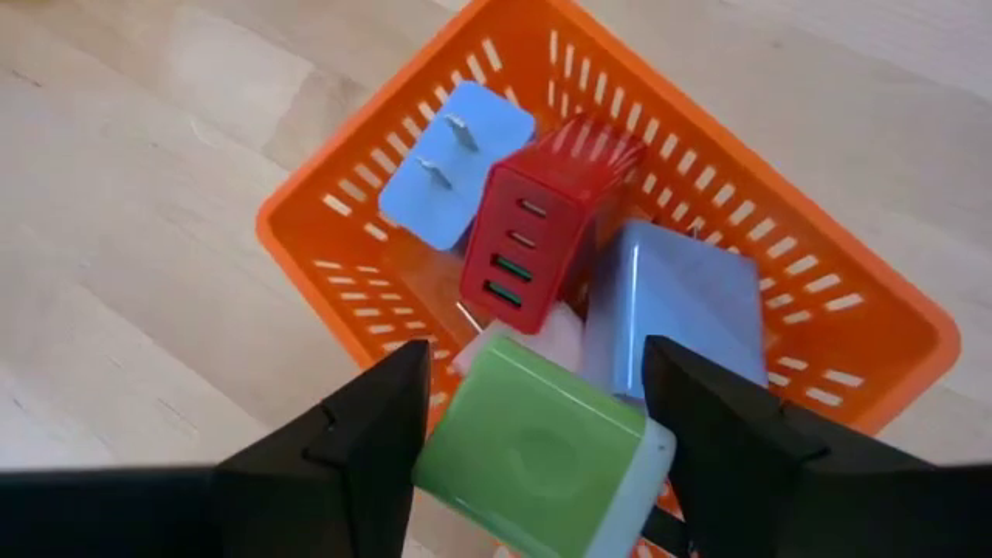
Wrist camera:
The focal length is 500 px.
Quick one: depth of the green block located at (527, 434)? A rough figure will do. approximately 0.08 m
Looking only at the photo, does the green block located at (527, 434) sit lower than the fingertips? yes
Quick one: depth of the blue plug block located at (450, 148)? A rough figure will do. approximately 0.14 m
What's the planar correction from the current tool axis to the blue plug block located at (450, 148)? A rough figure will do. left 0.02 m / up 0.04 m
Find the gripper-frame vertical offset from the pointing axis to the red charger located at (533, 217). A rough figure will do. up 0.03 m
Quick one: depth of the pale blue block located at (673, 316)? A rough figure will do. approximately 0.12 m
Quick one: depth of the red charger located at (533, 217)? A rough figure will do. approximately 0.12 m
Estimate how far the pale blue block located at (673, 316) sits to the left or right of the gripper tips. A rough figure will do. right 0.03 m
